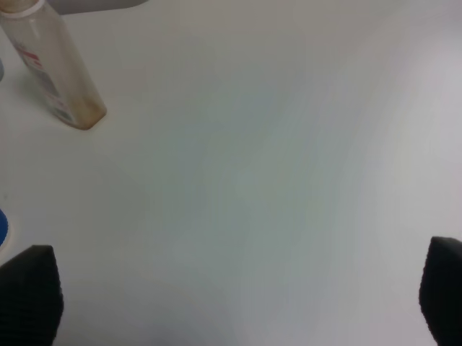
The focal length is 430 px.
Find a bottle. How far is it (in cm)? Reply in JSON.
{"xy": [34, 28], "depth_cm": 37.2}
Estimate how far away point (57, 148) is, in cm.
46.9
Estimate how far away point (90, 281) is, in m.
0.368
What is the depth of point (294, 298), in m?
0.341
